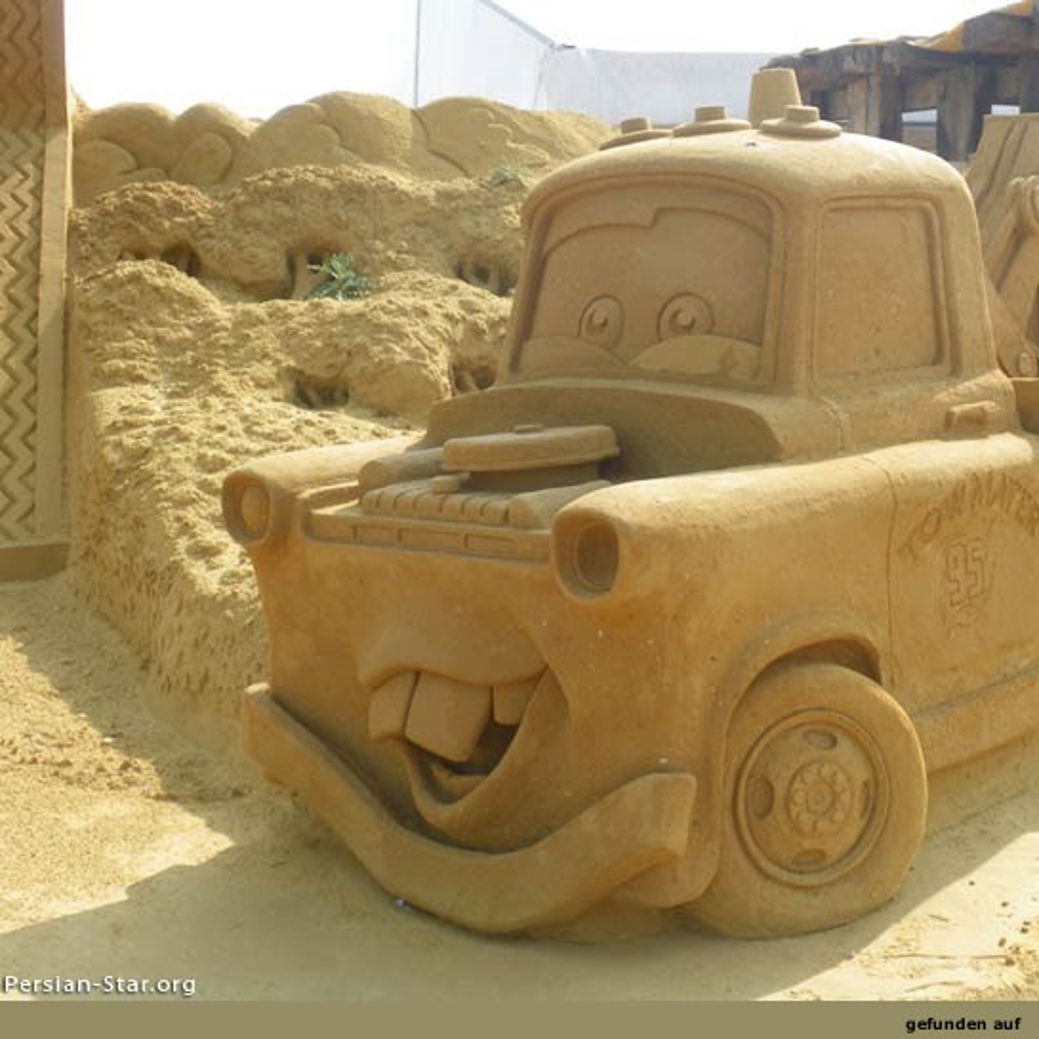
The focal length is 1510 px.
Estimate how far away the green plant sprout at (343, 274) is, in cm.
712.1
